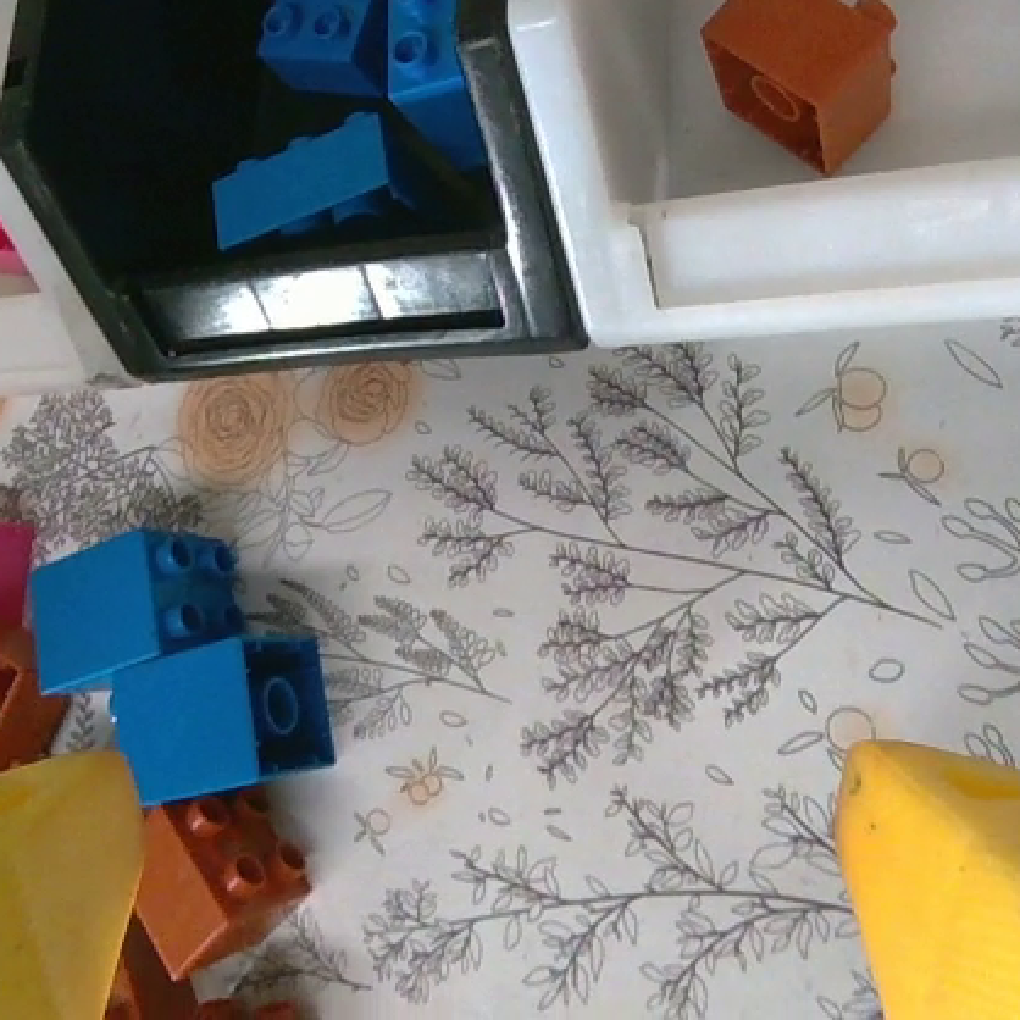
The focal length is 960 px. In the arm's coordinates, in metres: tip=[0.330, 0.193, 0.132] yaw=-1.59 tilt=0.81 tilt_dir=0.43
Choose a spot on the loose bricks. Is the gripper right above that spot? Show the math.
Loose bricks: at (154, 679)
Going straight down, the gripper lands at: (724, 741)
Offset right in the image ≈ -0.121 m
Offset up in the image ≈ 0.015 m
Image right, in the arm's axes = (cos(yaw), sin(yaw)) = (cos(-1.59), sin(-1.59)) = (-0.019, -1.000)
Image up, in the arm's axes = (-sin(yaw), cos(yaw)) = (1.000, -0.019)
Move = offset right × image right + offset up × image up = -0.121 × (-0.019, -1.000) + 0.015 × (1.000, -0.019) = (0.017, 0.121) m
Goal = tip + move = (0.330, 0.193) + (0.017, 0.121) = (0.347, 0.314) m
Length of the move = √(0.017² + 0.121²) = 0.122 m
Lined up (within 0.02 m)? 0.122 ≥ 0.02, so no
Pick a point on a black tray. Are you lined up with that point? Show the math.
Black tray: at (325, 313)
Going straight down, the gripper lands at: (724, 741)
Offset right in the image ≈ -0.072 m
Offset up in the image ≈ 0.093 m
Image right, in the arm's axes = (cos(yaw), sin(yaw)) = (cos(-1.59), sin(-1.59)) = (-0.019, -1.000)
Image up, in the arm's axes = (-sin(yaw), cos(yaw)) = (1.000, -0.019)
Move = offset right × image right + offset up × image up = -0.072 × (-0.019, -1.000) + 0.093 × (1.000, -0.019) = (0.094, 0.070) m
Goal = tip + move = (0.330, 0.193) + (0.094, 0.070) = (0.424, 0.263) m
Length of the move = √(0.094² + 0.070²) = 0.117 m
Lined up (within 0.02 m)? 0.117 ≥ 0.02, so no
